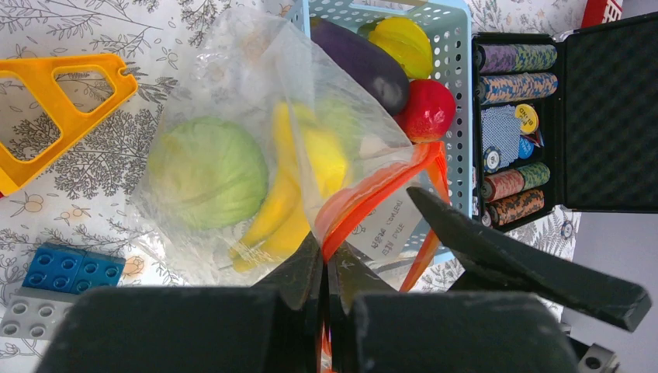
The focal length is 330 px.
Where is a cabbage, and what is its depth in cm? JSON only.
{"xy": [209, 172], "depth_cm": 28.1}
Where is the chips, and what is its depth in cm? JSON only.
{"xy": [515, 58], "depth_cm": 47.8}
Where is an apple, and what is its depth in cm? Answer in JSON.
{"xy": [427, 109], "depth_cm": 37.4}
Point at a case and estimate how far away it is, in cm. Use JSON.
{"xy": [608, 116], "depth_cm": 53.0}
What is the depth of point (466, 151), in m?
0.40
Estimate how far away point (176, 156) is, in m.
0.29
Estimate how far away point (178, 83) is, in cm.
31.8
